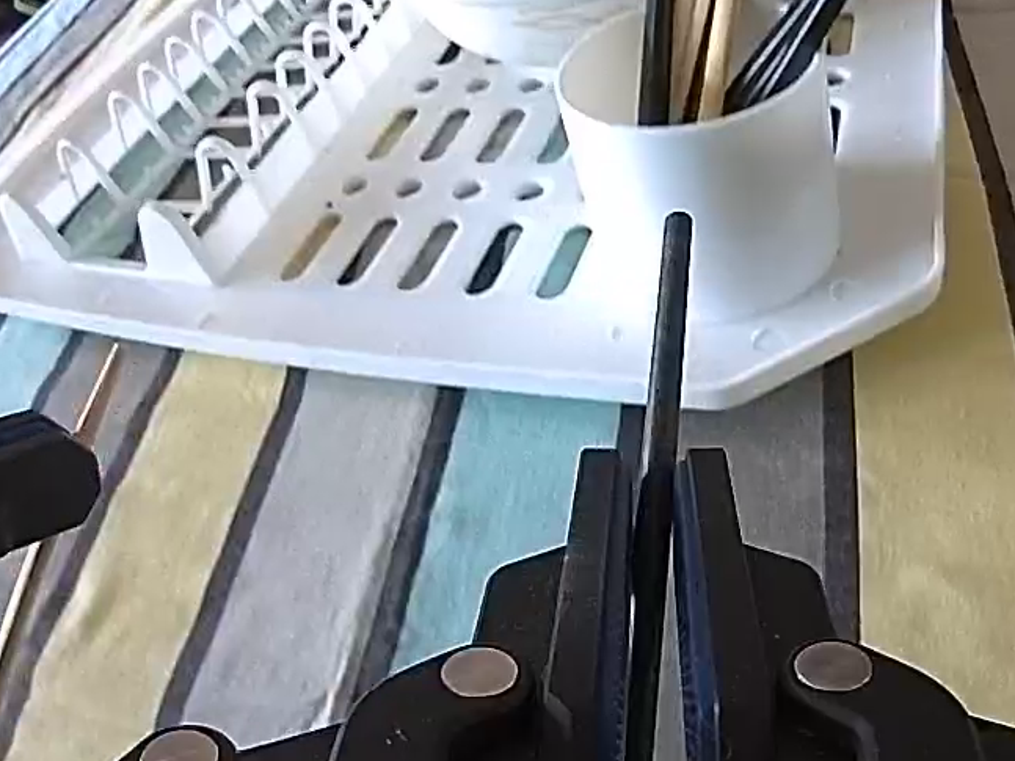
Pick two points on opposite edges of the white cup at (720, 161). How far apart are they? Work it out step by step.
Physical span ~ 6.2 cm
Endpoints: (577, 176), (831, 150)
Apparent span = sqrt((831 - 577)**2 + (176 - 150)**2) = 255 px
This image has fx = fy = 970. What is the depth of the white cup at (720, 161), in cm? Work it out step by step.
Depth = focal length * physical span / apparent span = 970 * 6.2 / 255 = 23.6 cm
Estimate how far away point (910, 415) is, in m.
0.23
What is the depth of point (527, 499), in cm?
22.9
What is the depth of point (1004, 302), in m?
0.25
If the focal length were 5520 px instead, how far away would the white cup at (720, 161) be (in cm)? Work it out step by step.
Depth = focal length * physical span / apparent span = 5520 * 6.2 / 255 = 134.2 cm
